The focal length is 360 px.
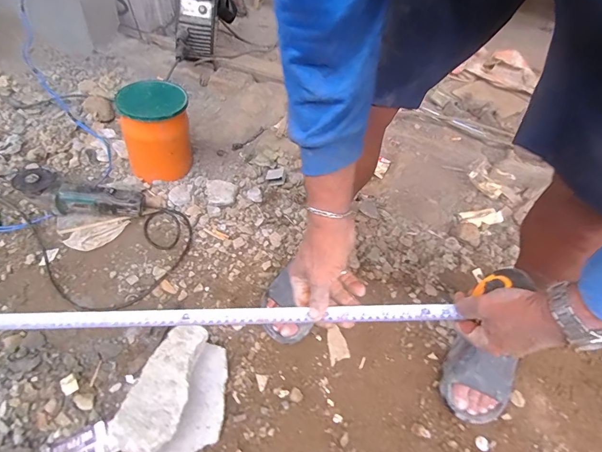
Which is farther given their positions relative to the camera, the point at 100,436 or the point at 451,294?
the point at 451,294

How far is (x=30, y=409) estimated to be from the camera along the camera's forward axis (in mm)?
614

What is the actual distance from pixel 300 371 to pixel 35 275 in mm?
606

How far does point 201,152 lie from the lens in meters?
1.084

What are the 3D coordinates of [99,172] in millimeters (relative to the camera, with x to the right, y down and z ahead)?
(-569, -152, 985)

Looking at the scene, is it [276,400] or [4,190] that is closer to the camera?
[276,400]

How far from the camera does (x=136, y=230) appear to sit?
0.868 metres

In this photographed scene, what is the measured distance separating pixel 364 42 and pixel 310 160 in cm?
12.6

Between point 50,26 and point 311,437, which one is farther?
point 50,26

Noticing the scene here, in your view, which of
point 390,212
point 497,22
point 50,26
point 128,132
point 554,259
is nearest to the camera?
point 497,22

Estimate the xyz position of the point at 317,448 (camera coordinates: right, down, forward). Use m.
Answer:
(0.027, 0.374, 0.630)

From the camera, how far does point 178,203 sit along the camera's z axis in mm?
927

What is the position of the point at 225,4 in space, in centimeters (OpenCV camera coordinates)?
(-29.3, -85.6, 133.9)

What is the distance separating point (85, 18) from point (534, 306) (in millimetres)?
1598

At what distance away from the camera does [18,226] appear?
840 millimetres

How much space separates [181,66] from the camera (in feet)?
4.200

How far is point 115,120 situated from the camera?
3.743ft

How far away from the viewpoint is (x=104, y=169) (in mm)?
989

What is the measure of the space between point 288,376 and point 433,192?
67.5 cm

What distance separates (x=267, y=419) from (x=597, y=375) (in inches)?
27.67

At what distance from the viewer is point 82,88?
1.196 meters

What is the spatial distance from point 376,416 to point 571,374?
441 mm

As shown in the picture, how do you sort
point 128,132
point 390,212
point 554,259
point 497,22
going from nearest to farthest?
point 497,22, point 554,259, point 128,132, point 390,212
